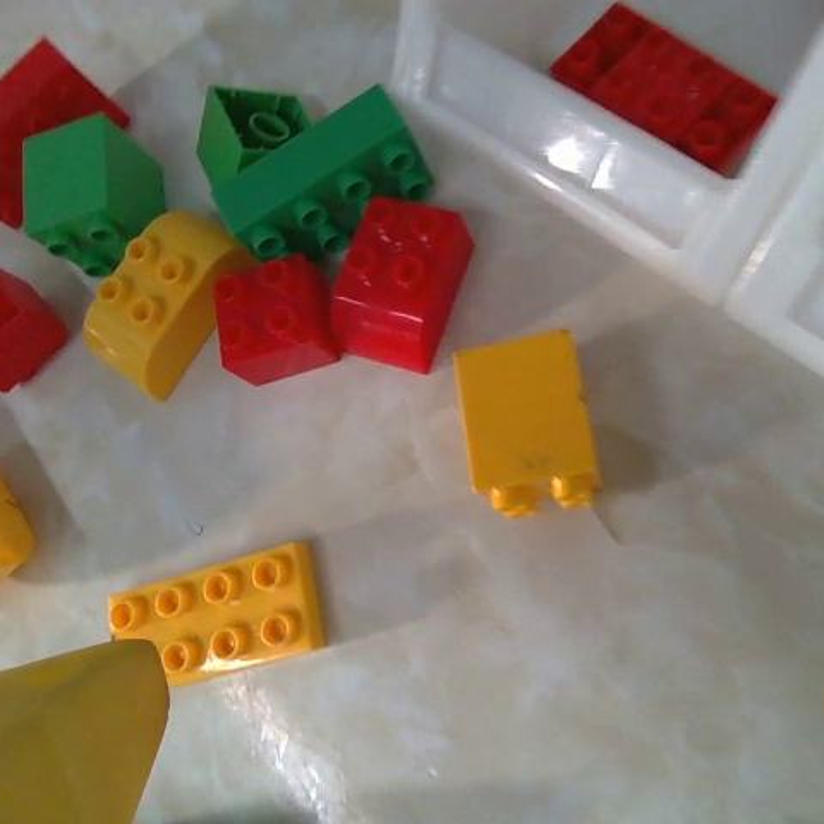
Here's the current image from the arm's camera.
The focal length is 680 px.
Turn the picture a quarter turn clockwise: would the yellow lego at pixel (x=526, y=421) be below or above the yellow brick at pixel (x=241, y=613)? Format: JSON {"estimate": "below"}
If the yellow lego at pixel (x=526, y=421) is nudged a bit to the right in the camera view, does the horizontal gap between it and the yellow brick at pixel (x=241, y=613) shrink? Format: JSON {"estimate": "no"}
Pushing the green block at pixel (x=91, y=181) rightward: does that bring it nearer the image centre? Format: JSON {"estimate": "yes"}
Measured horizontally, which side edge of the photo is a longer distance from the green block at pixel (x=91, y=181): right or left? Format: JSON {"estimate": "right"}
